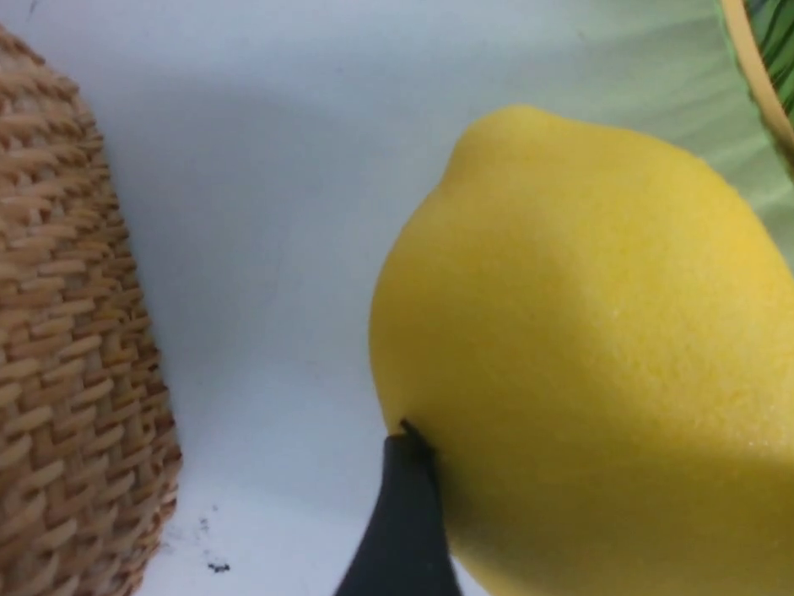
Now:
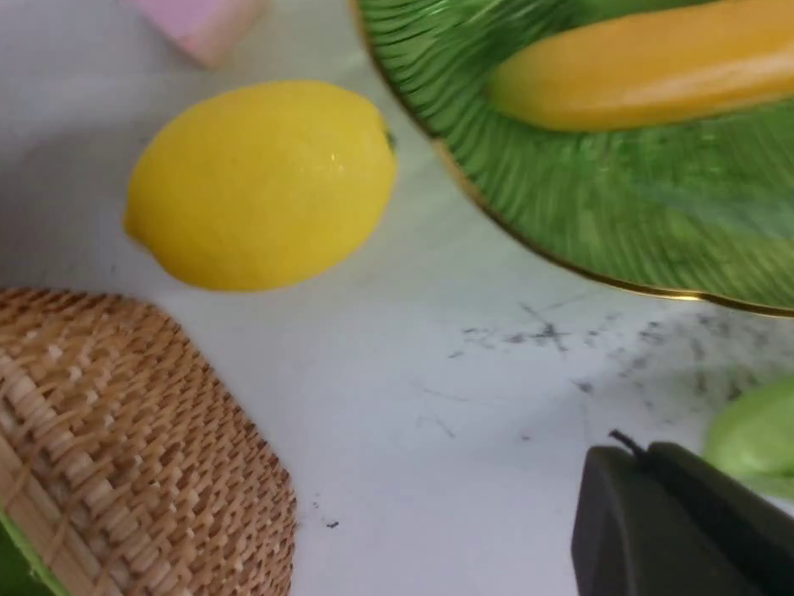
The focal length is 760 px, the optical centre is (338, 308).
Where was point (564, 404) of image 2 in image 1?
hidden
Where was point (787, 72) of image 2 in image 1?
out of view
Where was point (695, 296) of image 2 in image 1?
out of view
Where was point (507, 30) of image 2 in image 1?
out of view
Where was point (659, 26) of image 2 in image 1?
out of view
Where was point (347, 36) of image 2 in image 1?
out of view
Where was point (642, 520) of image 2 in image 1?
on the gripper
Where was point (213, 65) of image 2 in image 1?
out of view
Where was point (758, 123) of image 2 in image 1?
out of view
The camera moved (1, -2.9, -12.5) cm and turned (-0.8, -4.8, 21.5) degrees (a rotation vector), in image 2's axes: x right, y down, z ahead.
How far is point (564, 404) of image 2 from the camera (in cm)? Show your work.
In image 1: hidden, so can't triangulate
Estimated depth ≈ 26.8 cm
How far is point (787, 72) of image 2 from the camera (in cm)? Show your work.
In image 1: out of view, so can't triangulate
Estimated depth ≈ 24.0 cm
